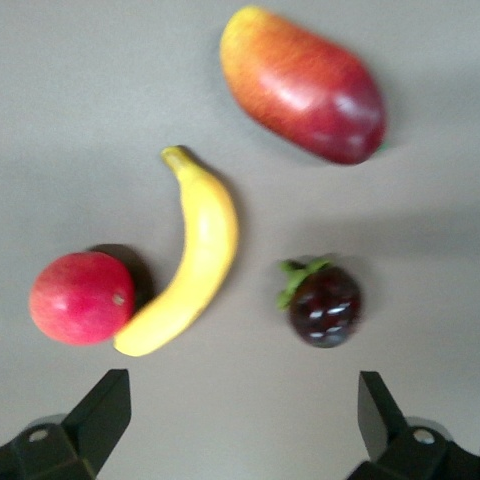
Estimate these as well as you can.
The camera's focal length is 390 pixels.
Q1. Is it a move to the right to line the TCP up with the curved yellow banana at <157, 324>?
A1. no

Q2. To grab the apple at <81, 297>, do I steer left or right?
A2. left

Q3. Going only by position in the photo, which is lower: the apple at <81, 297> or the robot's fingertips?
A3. the robot's fingertips

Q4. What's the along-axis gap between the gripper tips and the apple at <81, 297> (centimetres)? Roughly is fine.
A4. 13

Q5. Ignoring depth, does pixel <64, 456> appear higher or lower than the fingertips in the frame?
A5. lower

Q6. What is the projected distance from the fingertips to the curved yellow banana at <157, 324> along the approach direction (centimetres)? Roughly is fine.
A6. 15

